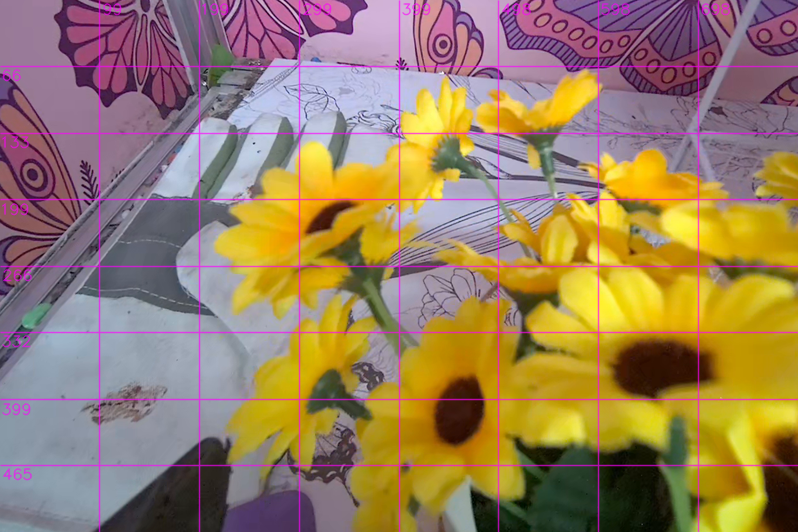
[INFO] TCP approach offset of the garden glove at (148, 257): 14.3 centimetres
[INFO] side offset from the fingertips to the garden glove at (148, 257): 16.5 centimetres left
